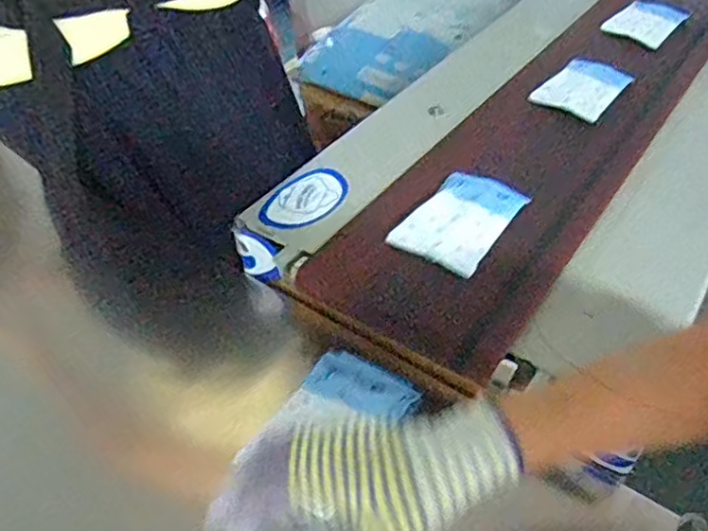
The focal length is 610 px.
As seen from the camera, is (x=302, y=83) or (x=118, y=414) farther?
(x=302, y=83)

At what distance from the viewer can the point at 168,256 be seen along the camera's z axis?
2.293ft

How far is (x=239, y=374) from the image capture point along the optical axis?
0.767m

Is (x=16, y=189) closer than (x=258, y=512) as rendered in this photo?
No

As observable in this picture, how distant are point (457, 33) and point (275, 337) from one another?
94.5 centimetres

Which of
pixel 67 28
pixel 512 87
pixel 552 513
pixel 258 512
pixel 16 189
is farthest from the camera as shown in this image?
pixel 16 189

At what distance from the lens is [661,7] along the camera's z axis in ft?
2.880

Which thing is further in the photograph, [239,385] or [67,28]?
[239,385]

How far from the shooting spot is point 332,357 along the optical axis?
21.96 inches

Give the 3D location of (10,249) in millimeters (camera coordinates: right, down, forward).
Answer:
(-492, -18, 997)

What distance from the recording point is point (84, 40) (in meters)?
0.538

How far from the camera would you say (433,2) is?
1416mm

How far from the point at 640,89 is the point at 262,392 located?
63.9 centimetres

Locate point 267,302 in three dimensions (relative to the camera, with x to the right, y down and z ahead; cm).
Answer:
(-9.1, 4.3, 69.7)

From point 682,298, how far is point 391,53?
783 mm

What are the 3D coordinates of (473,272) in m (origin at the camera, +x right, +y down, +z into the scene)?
(0.108, 0.007, 0.537)

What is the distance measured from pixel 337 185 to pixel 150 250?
21.4cm

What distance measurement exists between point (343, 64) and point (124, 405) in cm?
75.0

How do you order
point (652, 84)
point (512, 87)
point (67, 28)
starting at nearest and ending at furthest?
point (67, 28) < point (512, 87) < point (652, 84)

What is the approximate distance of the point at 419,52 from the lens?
1287mm

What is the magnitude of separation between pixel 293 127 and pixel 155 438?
585 mm

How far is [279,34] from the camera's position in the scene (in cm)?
172.7

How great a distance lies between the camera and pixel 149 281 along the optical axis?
722 millimetres
